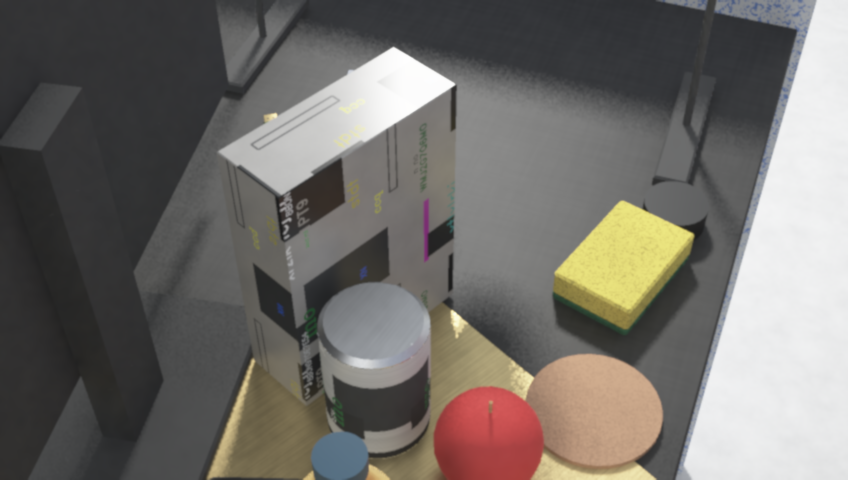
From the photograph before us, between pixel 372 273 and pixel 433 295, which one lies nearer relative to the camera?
pixel 372 273

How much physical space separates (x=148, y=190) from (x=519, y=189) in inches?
12.99

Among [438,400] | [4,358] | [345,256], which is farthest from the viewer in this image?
[438,400]

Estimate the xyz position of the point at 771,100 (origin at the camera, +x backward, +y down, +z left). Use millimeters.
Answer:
(-1071, -133, -331)

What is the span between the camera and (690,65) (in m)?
1.110

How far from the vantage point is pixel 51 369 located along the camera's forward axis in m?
0.702

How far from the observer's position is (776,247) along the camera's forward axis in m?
2.079

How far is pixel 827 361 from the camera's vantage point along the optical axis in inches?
74.48

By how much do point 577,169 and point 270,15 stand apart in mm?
370

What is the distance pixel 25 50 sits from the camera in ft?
2.030

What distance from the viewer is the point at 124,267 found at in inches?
28.62

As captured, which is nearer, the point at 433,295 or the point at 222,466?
the point at 222,466

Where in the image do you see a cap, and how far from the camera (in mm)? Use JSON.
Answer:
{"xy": [678, 205], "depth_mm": 939}

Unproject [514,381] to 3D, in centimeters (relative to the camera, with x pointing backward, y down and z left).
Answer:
(-83.7, 10.5, -6.7)

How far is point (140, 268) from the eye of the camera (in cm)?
92.2

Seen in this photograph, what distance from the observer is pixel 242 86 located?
3.524ft

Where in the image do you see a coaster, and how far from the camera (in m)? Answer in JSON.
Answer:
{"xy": [595, 411], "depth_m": 0.812}

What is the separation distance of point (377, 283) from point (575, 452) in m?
0.185

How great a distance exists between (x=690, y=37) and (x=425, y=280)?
0.461 metres
